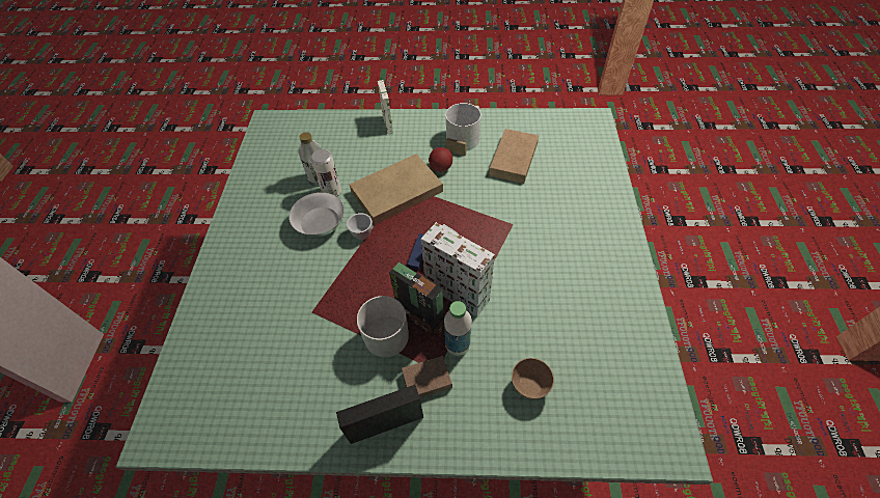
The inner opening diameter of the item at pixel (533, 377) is 8 centimeters.
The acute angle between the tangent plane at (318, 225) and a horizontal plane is 0°.
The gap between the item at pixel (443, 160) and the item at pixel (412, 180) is 1 centimeter.
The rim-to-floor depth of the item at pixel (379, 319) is 9 centimeters.
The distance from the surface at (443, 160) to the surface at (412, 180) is 10 centimeters.
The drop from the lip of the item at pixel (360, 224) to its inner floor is 4 centimeters.
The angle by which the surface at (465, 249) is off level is 0°.
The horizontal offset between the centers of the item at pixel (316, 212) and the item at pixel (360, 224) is 12 centimeters.
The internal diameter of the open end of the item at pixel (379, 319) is 9 centimeters.
